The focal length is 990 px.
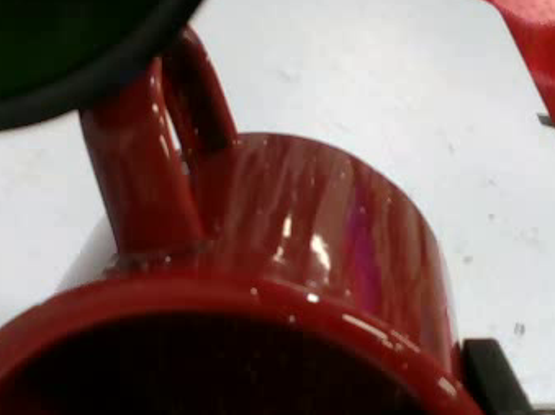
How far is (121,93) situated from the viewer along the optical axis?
13.1 cm

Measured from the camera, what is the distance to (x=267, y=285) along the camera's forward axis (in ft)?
0.407

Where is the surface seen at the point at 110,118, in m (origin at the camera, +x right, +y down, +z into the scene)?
(-0.022, -0.012, 0.131)

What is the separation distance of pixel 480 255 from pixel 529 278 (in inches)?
1.00

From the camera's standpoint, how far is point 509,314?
0.445 metres

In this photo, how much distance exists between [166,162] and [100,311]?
22 mm

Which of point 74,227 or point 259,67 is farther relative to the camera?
point 259,67

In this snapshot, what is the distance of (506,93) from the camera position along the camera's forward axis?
0.642 meters

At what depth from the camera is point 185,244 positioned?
0.437ft

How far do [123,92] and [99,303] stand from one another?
0.092ft

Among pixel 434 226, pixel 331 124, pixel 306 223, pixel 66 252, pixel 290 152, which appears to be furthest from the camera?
pixel 331 124

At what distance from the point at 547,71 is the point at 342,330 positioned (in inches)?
32.66

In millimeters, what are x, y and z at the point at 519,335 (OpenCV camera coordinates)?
(106, 56, 433)

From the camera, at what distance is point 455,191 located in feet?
1.719

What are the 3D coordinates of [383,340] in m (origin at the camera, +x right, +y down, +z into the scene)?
(0.014, 0.017, 0.125)

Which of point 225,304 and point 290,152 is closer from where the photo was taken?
point 225,304

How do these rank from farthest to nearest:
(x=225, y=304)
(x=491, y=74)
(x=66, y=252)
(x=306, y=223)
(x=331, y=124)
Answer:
(x=491, y=74) → (x=331, y=124) → (x=66, y=252) → (x=306, y=223) → (x=225, y=304)

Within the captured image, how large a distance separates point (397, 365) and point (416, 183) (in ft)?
1.322

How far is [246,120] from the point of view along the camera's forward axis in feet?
1.762

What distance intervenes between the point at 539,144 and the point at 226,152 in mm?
453

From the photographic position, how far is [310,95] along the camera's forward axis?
22.75 inches

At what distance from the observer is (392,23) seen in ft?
2.284
